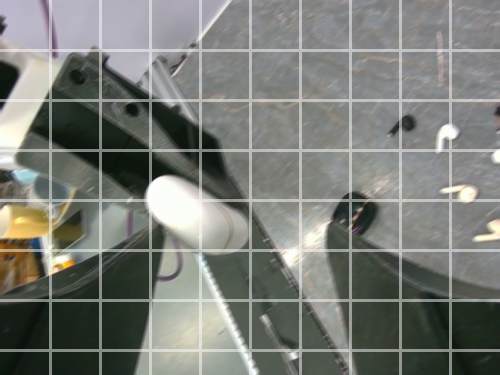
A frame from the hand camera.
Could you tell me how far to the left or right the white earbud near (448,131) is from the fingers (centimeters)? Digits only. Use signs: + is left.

-22.3

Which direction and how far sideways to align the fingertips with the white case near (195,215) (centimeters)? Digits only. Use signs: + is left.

+2.3

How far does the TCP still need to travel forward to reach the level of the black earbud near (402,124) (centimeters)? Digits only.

20.8

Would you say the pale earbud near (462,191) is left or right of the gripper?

right

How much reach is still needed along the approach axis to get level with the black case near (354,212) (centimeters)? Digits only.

13.0

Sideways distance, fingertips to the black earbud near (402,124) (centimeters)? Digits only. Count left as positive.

-18.6

